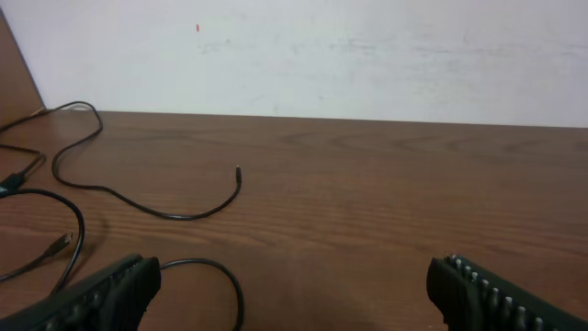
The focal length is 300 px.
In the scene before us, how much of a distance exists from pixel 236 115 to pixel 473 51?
1.522ft

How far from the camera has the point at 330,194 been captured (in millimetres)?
399

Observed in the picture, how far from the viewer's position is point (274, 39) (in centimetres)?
54.2

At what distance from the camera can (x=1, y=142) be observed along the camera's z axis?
0.50 metres

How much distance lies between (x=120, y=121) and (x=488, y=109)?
2.386 ft

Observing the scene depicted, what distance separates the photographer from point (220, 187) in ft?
1.34

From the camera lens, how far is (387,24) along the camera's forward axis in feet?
1.71

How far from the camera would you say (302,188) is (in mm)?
408

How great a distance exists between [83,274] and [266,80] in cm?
42.8

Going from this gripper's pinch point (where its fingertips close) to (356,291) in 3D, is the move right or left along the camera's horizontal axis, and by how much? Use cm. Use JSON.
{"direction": "right", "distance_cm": 5.6}

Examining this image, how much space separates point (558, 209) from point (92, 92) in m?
0.82

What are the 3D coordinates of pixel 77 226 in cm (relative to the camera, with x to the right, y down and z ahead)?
(-24.9, 6.9, 33.6)

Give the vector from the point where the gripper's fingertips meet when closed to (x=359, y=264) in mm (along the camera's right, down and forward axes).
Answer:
(65, 65, 206)

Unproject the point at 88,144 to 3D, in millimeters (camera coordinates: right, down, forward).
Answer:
(-353, -36, 503)

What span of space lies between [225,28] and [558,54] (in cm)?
60.3

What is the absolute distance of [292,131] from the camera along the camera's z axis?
56.0 centimetres

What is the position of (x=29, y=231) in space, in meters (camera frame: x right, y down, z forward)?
(-0.297, 0.072, 0.329)

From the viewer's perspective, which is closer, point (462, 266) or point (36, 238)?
point (462, 266)

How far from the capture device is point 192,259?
299 millimetres

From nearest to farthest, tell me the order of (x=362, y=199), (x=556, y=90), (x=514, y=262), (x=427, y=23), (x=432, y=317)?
(x=432, y=317) < (x=514, y=262) < (x=362, y=199) < (x=427, y=23) < (x=556, y=90)

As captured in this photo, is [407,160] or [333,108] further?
[333,108]

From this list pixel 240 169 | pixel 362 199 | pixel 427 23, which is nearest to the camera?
pixel 362 199

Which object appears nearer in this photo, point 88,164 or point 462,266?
point 462,266

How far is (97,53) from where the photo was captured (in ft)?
1.88

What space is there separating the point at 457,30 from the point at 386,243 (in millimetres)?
418

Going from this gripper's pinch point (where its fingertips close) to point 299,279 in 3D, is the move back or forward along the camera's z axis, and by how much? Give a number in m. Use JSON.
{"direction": "forward", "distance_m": 0.189}

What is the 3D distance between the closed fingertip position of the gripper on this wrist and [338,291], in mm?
201
